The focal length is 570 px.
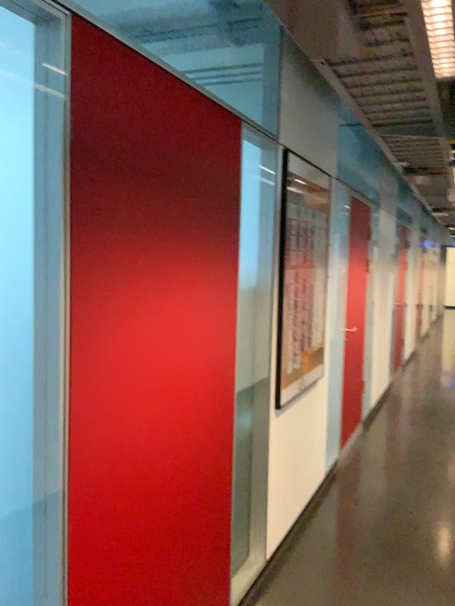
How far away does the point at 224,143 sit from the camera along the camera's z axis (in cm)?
218

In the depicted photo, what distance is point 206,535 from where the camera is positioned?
7.31ft

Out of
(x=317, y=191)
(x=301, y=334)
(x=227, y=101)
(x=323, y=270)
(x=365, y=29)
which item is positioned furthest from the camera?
(x=323, y=270)

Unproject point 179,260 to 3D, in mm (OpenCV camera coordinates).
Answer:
(-158, -142, 1884)

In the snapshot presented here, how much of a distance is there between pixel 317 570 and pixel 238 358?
3.88 ft

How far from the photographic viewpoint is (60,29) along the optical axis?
4.32 ft

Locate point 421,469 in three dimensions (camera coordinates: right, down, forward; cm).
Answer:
(146, 126, 425)

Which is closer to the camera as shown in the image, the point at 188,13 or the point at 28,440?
the point at 28,440

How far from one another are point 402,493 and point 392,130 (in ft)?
7.78

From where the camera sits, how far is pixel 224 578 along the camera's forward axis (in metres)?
2.51

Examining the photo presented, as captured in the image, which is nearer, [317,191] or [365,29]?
[365,29]

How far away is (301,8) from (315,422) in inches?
110

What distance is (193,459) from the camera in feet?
6.79

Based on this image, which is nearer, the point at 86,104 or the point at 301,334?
the point at 86,104

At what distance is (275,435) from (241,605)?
0.80m

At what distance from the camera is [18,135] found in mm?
1311

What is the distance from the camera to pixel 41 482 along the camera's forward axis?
1387 mm

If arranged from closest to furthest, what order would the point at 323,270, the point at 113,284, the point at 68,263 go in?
1. the point at 68,263
2. the point at 113,284
3. the point at 323,270

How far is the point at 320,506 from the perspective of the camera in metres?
3.67

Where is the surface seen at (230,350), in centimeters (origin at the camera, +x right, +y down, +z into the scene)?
(1, 19, 233)

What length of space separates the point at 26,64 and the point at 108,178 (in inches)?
12.8

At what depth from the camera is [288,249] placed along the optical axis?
2.93 m

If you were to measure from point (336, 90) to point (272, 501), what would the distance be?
2.07 meters
